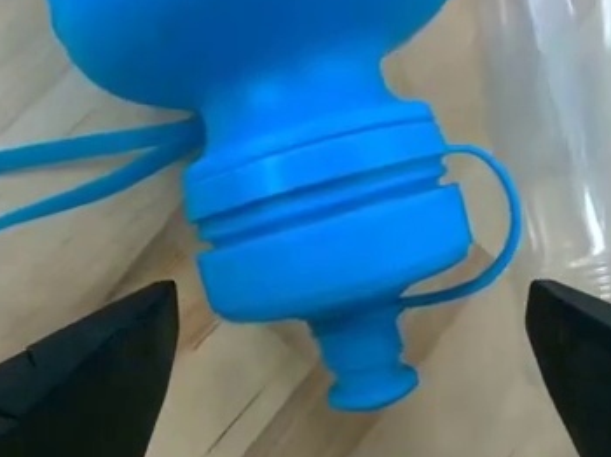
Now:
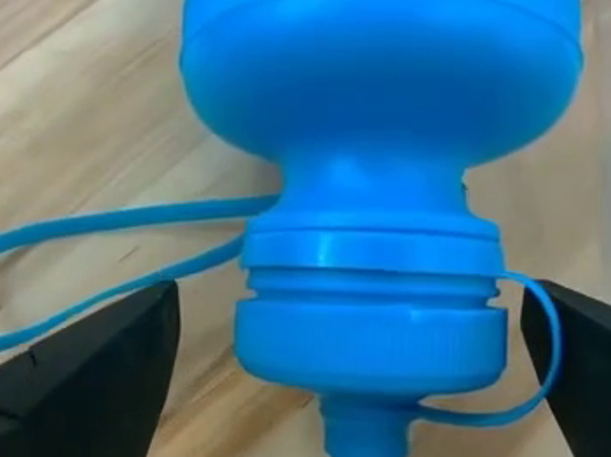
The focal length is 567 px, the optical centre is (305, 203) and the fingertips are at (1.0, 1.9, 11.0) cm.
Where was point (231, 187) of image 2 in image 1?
[109, 117]
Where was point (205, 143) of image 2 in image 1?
[69, 76]
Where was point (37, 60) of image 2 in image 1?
out of view
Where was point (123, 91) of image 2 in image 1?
out of view
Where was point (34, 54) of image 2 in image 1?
out of view
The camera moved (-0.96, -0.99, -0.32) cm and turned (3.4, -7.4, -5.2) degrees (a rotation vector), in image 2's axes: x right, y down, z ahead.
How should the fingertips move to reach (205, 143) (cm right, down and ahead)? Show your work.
In image 1: (69, 76)
Lens distortion: small
Corrected for the turn = (69, 76) rotated by (-3.4, 7.4, 5.2) degrees = (163, 99)
Disparity in y = 99 - 143 = -44 px
Pixels from centre = 99 - 203 = -104 px
Depth = (focal length · move down - pixels from centre · move ahead) / disparity = (567 · (-0.99) - (-104) · (-0.32)) / (-44) = (-561.33 - 33.28) / (-44) = -594.61 / (-44) = 13.5 cm
Right of the camera = (x - centre x) · depth / focal length = (205 - 305) · 13.5 / 567 = -2.4 cm
Down from the camera = (y - centre y) · depth / focal length = (143 - 203) · 13.5 / 567 = -1.4 cm
From the fingertips = (right, down, depth) - fingertips = (-2.4, -1.4, 13.5) - (1.0, 1.9, 11.0) = (-3.4, -3.3, 2.5) cm
Is that point where the fingertips would close? no
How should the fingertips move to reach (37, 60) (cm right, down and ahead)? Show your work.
In image 1: out of view, so can't triangulate
Depth by eye ≈ 13.1 cm
Right of the camera = (x - centre x) · depth / focal length = (37 - 305) · 13.1 / 567 = -6.2 cm
Down from the camera = (y - centre y) · depth / focal length = (60 - 203) · 13.1 / 567 = -3.3 cm
From the fingertips = (right, down, depth) - fingertips = (-6.2, -3.3, 13.1) - (1.0, 1.9, 11.0) = (-7.2, -5.2, 2.1) cm
Is that point where the fingertips would close? no
